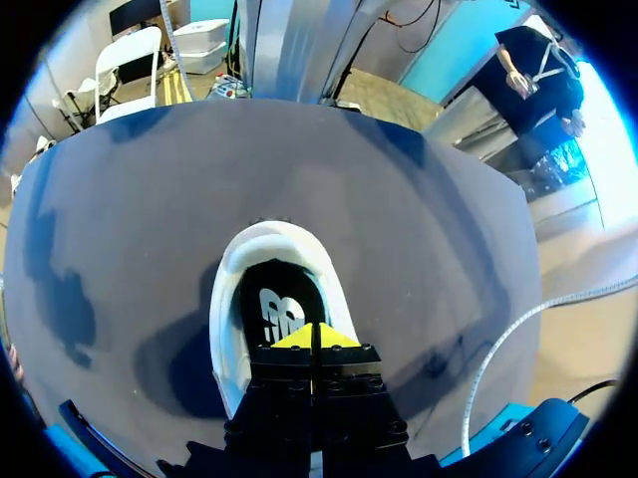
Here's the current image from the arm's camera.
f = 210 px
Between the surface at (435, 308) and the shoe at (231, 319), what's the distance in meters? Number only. 0.247
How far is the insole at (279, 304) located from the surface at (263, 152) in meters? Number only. 0.189
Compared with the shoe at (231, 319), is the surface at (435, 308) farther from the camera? Yes
